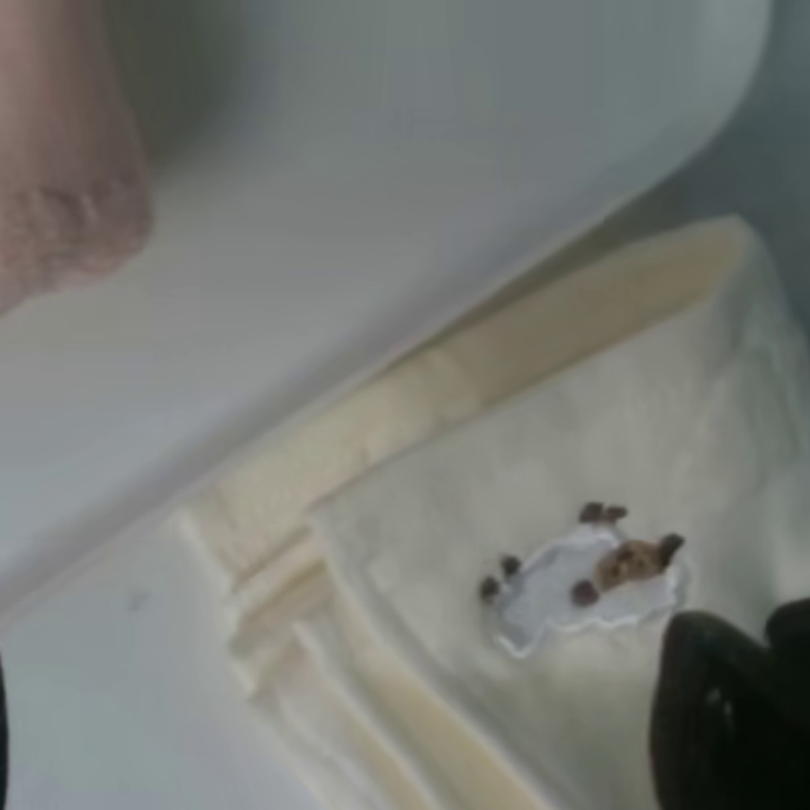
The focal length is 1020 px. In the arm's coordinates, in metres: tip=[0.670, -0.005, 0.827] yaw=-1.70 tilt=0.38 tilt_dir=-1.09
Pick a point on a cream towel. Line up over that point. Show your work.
Cream towel: at (248, 530)
Where the gripper would land: (177, 496)
Error right in the picture ≈ 0.014 m
Error up in the picture ≈ -0.009 m
Picture right, in the arm's axes = (cos(yaw), sin(yaw)) = (cos(-1.70), sin(-1.70)) = (-0.129, -0.992)
Picture up, in the arm's axes = (-sin(yaw), cos(yaw)) = (0.992, -0.129)
Move = error right × picture right + error up × picture up = 0.014 × (-0.129, -0.992) + (-0.009) × (0.992, -0.129) = (-0.011, -0.013) m
Goal = tip + move = (0.670, -0.005) + (-0.011, -0.013) = (0.659, -0.018) m
Length of the move = √((-0.011)² + (-0.013)²) = 0.017 m
Lined up before the move (within 0.02 m)? 0.017 < 0.02, so yes
